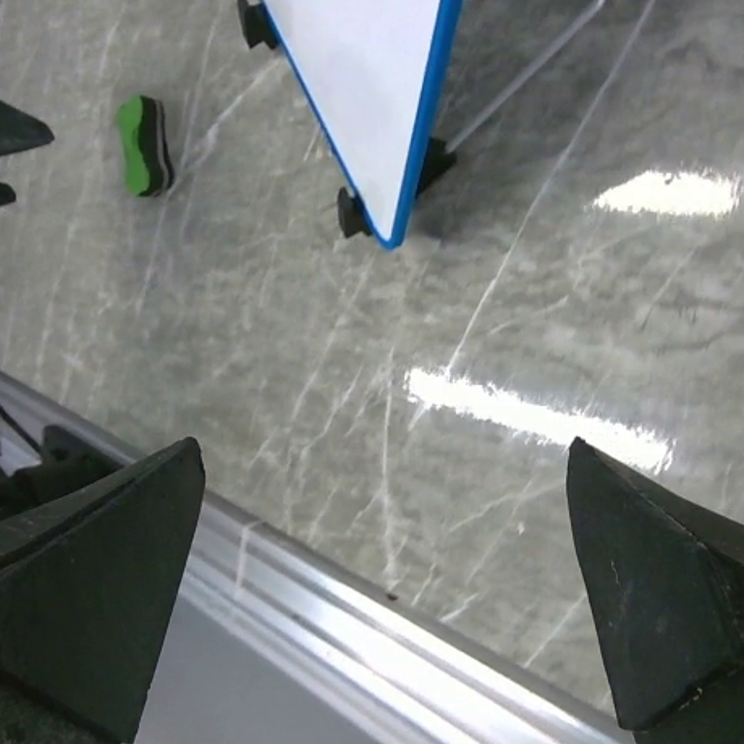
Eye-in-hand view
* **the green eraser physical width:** 3.3 centimetres
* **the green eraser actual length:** 7.4 centimetres
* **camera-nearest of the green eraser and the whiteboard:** the whiteboard
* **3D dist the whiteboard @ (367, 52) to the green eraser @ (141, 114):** 28.6 centimetres
